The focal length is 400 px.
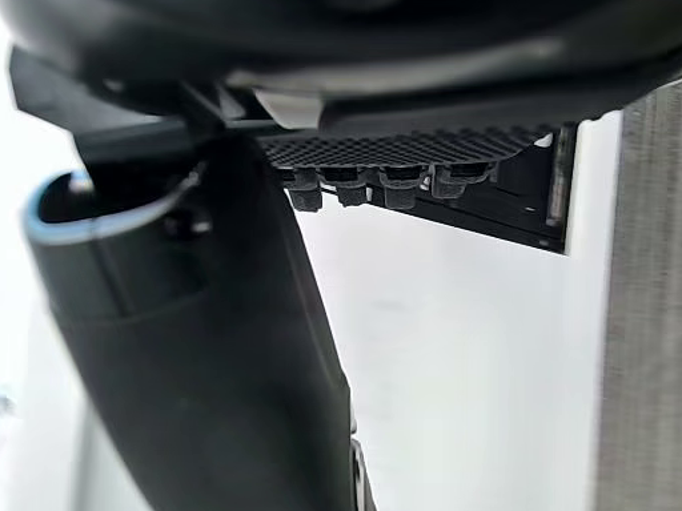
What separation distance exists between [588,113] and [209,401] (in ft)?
0.217

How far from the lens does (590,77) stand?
49mm

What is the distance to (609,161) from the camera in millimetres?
681

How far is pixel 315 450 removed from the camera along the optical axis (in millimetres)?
62

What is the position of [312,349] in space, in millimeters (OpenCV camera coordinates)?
(-5, 15, 63)

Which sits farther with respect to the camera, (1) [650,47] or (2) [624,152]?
(2) [624,152]

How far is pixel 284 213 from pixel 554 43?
0.042m

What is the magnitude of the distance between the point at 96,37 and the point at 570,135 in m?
0.731

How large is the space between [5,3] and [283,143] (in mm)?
35

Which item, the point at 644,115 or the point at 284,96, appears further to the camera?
the point at 644,115

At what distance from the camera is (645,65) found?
0.157 feet

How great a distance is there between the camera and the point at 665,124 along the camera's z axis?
0.649 meters

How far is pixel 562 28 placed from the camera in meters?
0.044

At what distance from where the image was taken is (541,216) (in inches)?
23.17

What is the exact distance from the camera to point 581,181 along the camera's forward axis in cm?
64.1

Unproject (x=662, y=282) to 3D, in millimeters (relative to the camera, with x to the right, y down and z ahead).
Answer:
(515, 43, 602)

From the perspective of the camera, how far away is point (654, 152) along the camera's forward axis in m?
0.653

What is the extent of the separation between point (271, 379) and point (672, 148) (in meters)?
0.827

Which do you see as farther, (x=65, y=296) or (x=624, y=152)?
(x=624, y=152)

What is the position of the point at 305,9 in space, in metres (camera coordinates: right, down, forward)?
(-0.004, -0.025, 0.043)

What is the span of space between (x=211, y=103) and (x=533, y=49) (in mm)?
40
